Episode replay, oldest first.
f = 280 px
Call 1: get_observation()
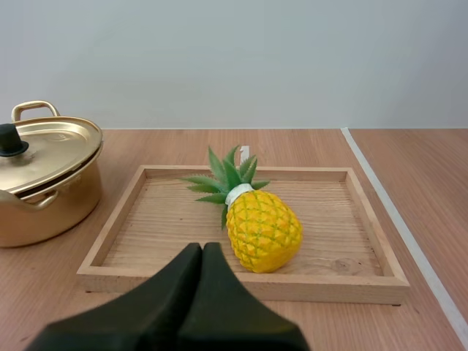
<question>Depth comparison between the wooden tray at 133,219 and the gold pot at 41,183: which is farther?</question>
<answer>The wooden tray</answer>
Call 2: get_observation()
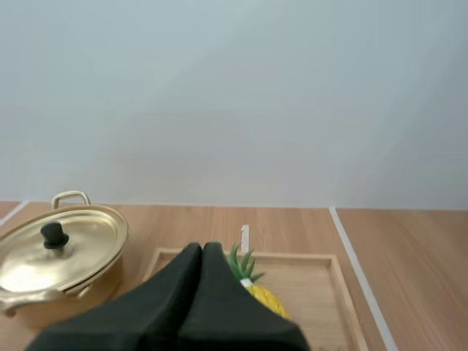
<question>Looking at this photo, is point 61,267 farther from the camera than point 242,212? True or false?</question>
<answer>False</answer>
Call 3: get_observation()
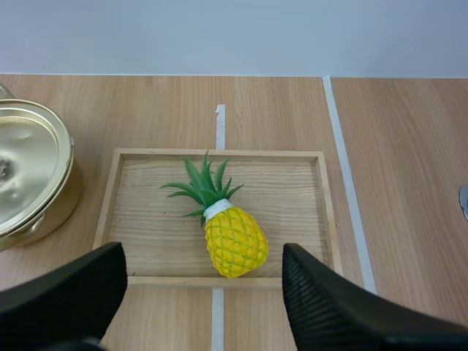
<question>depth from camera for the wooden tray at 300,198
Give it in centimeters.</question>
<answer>About 35 centimeters</answer>
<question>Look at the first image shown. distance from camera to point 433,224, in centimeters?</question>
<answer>About 30 centimeters</answer>
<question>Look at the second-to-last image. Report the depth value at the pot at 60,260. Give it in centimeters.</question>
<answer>About 33 centimeters</answer>
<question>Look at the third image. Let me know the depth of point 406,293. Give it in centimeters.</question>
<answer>About 31 centimeters</answer>
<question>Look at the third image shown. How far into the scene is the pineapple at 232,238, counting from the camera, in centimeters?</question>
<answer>About 27 centimeters</answer>
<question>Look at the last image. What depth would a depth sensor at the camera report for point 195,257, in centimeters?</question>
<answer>About 31 centimeters</answer>
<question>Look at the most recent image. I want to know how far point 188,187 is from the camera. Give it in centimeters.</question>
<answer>About 31 centimeters</answer>
